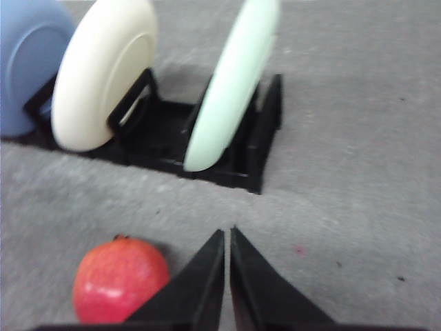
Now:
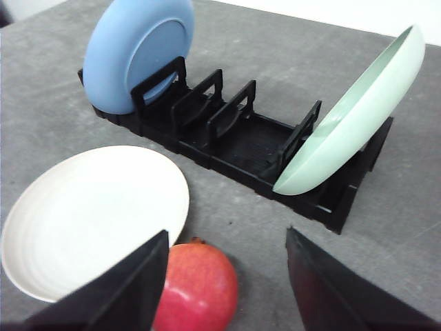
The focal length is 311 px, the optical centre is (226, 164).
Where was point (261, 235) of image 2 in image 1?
[189, 215]
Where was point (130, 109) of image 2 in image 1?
[29, 127]
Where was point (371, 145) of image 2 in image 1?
[266, 105]
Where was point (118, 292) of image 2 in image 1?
on the gripper
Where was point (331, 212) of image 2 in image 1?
[247, 175]
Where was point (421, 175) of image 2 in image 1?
[323, 121]
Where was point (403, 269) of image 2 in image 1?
[319, 209]
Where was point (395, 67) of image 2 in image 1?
[247, 24]
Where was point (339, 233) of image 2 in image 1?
[259, 193]
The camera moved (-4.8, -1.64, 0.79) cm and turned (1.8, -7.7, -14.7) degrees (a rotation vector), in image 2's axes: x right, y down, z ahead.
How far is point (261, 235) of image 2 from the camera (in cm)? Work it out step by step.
In image 1: (189, 215)
Lens distortion: small
Without the rotation = (189, 215) rotated by (-1.8, 7.7, 14.7) degrees = (218, 219)
Parallax in x = 218 − 261 = -43 px
Pixels from centre = 218 − 226 = -8 px
Depth = (focal length × move right − pixels from centre × move ahead) ÷ parallax = (311 × (-4.8) − (-8) × 0.79) ÷ (-43) = (-1492.8 − (-6.32)) ÷ (-43) = -1486.48 ÷ (-43) = 34.6 cm
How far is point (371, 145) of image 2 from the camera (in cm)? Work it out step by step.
In image 1: (266, 105)
Lens distortion: small
Without the rotation = (266, 105) rotated by (-1.8, 7.7, 14.7) degrees = (322, 131)
Parallax in x = 322 − 371 = -49 px
Pixels from centre = 322 − 226 = 96 px
Depth = (focal length × move right − pixels from centre × move ahead) ÷ parallax = (311 × (-4.8) − 96 × 0.79) ÷ (-49) = (-1492.8 − 75.84) ÷ (-49) = -1568.64 ÷ (-49) = 32.0 cm
